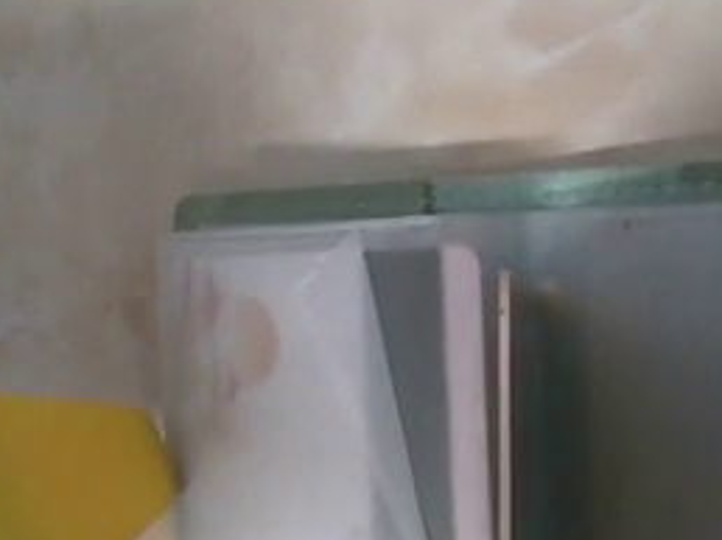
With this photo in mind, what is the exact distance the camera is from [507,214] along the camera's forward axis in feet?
0.462

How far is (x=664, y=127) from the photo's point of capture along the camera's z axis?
12.8 cm

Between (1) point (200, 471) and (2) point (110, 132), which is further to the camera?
(2) point (110, 132)

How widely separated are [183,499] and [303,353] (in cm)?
4.3

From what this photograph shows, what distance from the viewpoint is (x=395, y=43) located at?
16.3 centimetres

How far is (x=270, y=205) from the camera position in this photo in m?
0.188

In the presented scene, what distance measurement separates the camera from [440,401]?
0.136 m

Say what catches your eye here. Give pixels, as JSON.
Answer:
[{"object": "thin clear leaf", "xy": [295, 482]}]

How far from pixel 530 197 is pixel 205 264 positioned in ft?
0.174

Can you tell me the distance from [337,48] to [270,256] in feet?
0.119

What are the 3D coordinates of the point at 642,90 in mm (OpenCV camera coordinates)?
(34, -21, 131)

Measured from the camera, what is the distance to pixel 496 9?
5.84 inches

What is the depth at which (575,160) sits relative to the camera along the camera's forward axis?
13.9cm

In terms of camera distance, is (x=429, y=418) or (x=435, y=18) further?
(x=435, y=18)

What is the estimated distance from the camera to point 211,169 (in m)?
0.200

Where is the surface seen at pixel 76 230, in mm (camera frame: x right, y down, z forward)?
(-58, -8, 238)

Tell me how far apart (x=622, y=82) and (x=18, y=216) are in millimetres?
166
